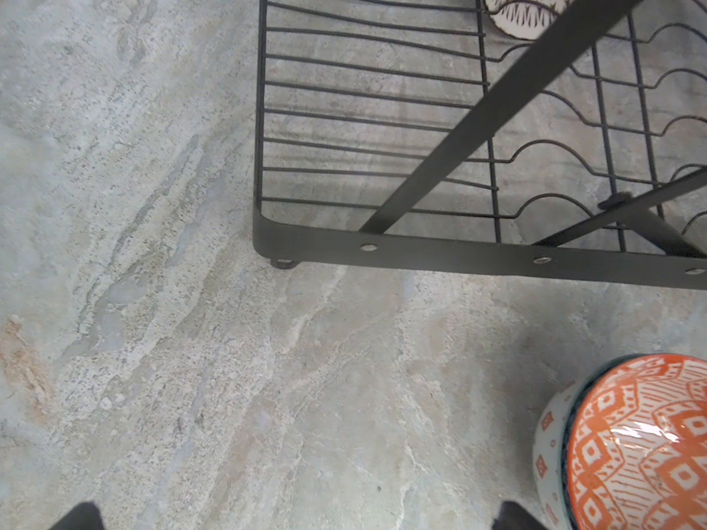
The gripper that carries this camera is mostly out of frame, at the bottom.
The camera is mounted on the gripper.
<question>The orange-and-white geometric bowl at pixel 685,491 sits on which side of the fingers, left or right?</question>
<answer>Right.</answer>
<question>How far does the hand need to go straight ahead to be even with the orange-and-white geometric bowl at pixel 685,491?</question>
<answer>Approx. 3.6 inches.</answer>
